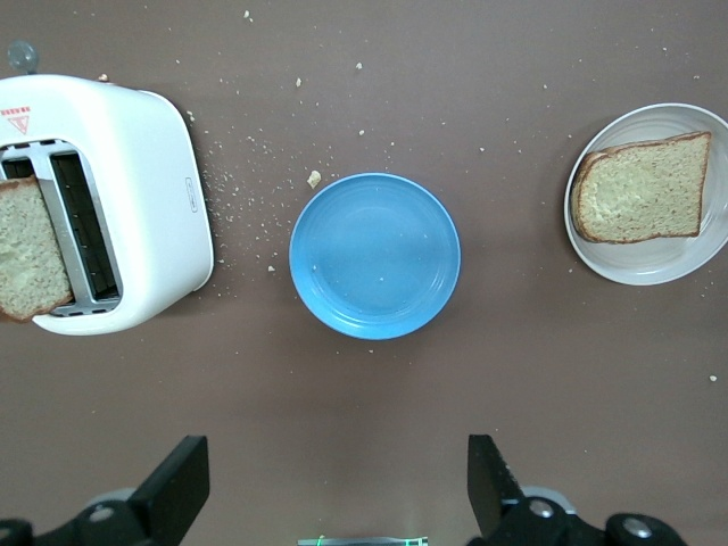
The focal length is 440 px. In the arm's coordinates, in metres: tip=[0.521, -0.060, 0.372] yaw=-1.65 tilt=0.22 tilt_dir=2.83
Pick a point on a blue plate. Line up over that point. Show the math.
Blue plate: pixel (375, 245)
Where the gripper would land: (374, 236)
Offset right in the image ≈ 0.002 m
Offset up in the image ≈ -0.011 m
Image right, in the arm's axes = (cos(yaw), sin(yaw)) = (cos(-1.65), sin(-1.65)) = (-0.079, -0.997)
Image up, in the arm's axes = (-sin(yaw), cos(yaw)) = (0.997, -0.079)
Move = offset right * image right + offset up * image up = 0.002 * (-0.079, -0.997) + (-0.011) * (0.997, -0.079) = (-0.011, -0.001) m
New position = tip + move = (0.521, -0.060) + (-0.011, -0.001) = (0.510, -0.061) m
Distance to move = sqrt((-0.011)^2 + (-0.001)^2) = 0.011 m
Lined up to begin with (within 0.02 m)? 0.011 < 0.02, so yes
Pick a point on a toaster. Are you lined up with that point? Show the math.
Toaster: pixel (105, 147)
Where the gripper would land: (374, 236)
Offset right in the image ≈ -0.213 m
Offset up in the image ≈ 0.106 m
Image right, in the arm's axes = (cos(yaw), sin(yaw)) = (cos(-1.65), sin(-1.65)) = (-0.079, -0.997)
Image up, in the arm's axes = (-sin(yaw), cos(yaw)) = (0.997, -0.079)
Move = offset right * image right + offset up * image up = -0.213 * (-0.079, -0.997) + 0.106 * (0.997, -0.079) = (0.123, 0.204) m
New position = tip + move = (0.521, -0.060) + (0.123, 0.204) = (0.644, 0.144) m
Distance to move = sqrt(0.123^2 + 0.204^2) = 0.238 m
Lined up (within 0.02 m)? 0.238 >= 0.02, so no
